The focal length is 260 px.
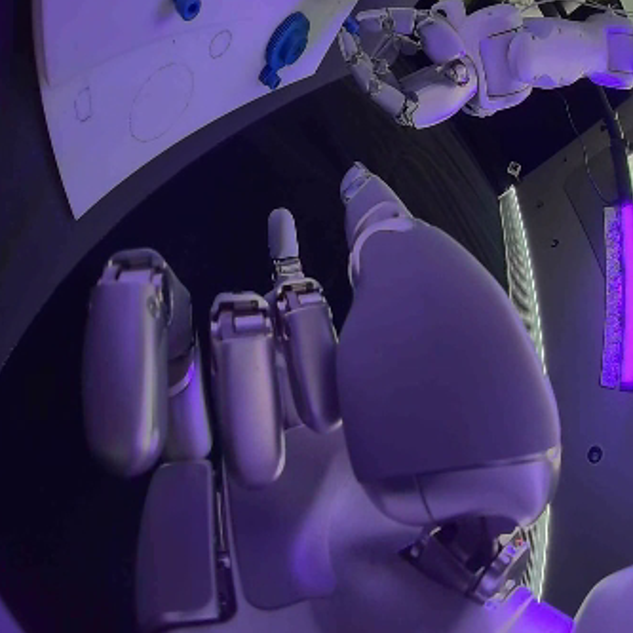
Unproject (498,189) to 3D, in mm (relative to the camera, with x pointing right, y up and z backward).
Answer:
(2380, 1285, -2606)

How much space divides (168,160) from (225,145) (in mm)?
108

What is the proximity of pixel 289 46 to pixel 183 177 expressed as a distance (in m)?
0.19

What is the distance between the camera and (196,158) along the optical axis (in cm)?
30.2

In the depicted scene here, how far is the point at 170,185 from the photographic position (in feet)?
0.92

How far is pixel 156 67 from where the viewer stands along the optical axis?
129 millimetres

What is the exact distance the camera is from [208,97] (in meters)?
0.20

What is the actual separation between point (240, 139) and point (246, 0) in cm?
22.7

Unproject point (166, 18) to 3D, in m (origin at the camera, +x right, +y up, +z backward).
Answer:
(-0.104, 0.143, -0.102)

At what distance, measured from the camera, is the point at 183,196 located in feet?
0.97

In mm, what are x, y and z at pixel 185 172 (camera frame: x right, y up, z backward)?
(-177, 144, -292)

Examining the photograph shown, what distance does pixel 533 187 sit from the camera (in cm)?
216.5

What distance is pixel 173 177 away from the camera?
0.28 meters

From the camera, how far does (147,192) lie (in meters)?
0.26

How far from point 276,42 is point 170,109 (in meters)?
0.12

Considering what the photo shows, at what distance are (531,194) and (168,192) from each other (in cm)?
343.5

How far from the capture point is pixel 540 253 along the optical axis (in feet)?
6.10

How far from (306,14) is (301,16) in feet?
0.06
